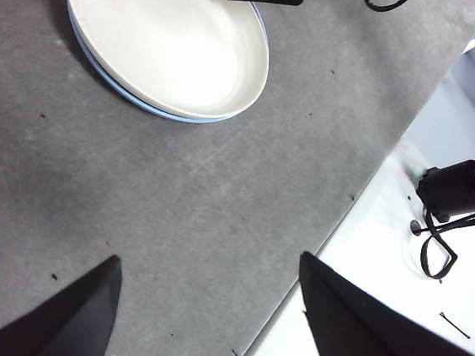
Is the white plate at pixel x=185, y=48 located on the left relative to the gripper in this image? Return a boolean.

True

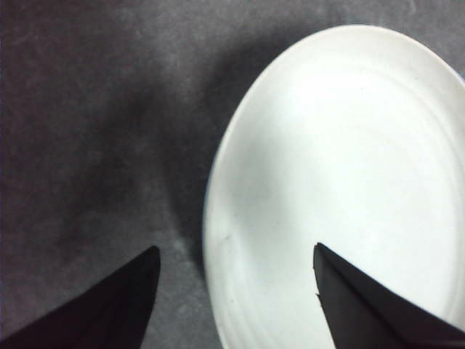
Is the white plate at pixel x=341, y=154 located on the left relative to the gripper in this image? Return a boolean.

False

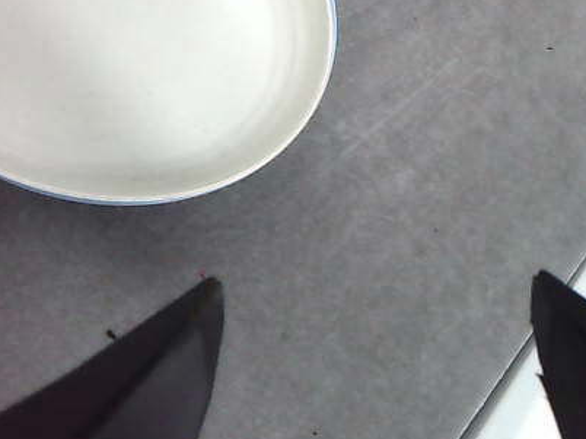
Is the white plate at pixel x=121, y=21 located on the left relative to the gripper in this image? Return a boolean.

True

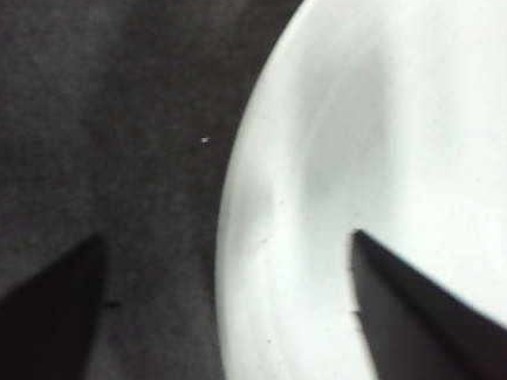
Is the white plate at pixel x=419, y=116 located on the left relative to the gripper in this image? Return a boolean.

False

